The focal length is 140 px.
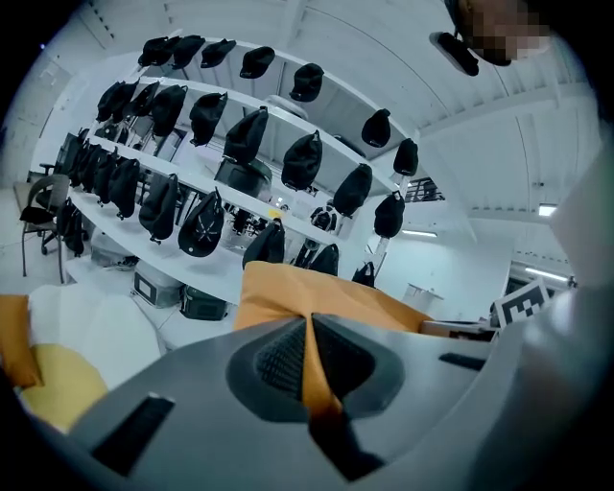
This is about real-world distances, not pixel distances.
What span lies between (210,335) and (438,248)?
4949 mm

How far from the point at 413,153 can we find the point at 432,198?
3643 millimetres

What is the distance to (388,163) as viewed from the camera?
1.038 m

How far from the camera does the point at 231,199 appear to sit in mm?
498

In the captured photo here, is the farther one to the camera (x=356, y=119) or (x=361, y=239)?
(x=361, y=239)

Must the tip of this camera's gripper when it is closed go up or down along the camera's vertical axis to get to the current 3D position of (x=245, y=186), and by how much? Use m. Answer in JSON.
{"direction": "up", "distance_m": 0.366}

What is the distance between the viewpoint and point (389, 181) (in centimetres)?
68.6

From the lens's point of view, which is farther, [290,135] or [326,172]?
[326,172]

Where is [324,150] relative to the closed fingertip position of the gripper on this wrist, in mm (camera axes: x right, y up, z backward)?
(76, 525, -520)

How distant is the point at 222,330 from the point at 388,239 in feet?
3.801

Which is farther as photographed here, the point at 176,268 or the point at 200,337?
the point at 200,337

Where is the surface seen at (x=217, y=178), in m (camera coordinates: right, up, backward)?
(-0.469, 0.351, -0.641)

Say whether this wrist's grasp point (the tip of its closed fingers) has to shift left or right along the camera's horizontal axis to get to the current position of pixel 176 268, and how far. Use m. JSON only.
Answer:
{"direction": "left", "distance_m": 0.559}

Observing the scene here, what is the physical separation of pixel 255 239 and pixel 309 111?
3.399ft

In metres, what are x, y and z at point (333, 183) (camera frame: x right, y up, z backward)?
(0.193, 0.467, -1.020)

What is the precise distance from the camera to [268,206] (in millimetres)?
545

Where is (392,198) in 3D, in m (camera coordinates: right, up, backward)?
(0.444, 0.251, -0.669)

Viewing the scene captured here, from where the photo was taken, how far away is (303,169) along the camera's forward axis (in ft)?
1.617

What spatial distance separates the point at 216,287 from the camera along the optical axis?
21.34 inches

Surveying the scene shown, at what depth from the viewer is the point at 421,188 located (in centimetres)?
336.0

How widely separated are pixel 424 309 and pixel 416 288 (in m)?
0.594

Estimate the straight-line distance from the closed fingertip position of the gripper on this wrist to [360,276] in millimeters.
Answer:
645

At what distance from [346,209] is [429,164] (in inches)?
79.53

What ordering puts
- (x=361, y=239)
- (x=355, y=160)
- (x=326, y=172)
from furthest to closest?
(x=361, y=239) → (x=326, y=172) → (x=355, y=160)

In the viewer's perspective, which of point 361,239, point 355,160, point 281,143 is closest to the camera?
point 355,160

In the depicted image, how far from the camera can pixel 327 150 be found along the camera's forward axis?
2.025 ft

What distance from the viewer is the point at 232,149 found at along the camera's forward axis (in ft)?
1.417
